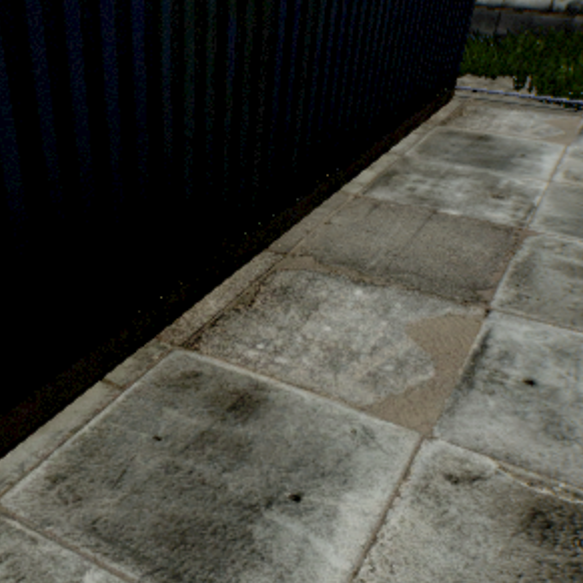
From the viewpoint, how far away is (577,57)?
1751 centimetres

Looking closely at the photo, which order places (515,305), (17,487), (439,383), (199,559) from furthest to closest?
(515,305)
(439,383)
(17,487)
(199,559)

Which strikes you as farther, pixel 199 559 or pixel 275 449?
pixel 275 449

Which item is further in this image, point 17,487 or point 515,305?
point 515,305

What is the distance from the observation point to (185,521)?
342 centimetres

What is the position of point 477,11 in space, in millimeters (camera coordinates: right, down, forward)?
(5096, -7778, 20802)

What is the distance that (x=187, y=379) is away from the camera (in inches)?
182

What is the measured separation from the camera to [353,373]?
490 cm

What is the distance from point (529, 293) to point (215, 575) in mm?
4317

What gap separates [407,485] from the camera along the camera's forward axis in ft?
12.8

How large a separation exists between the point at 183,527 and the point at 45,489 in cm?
87

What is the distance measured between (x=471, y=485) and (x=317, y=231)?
3847mm

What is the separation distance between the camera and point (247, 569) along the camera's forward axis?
3.18 metres

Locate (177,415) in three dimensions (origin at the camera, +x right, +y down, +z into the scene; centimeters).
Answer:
(-79, 86, 423)

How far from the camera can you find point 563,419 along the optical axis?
4.66 metres

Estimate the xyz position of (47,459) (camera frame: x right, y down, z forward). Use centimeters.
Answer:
(-152, 105, 371)

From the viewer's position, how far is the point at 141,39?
4133 mm

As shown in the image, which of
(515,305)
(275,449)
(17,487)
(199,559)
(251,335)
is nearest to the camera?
(199,559)

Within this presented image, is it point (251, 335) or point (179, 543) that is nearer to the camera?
point (179, 543)

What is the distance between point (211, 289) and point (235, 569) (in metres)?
3.07

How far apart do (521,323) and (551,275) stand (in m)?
1.13

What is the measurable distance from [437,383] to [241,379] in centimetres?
145

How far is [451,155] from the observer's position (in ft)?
33.1
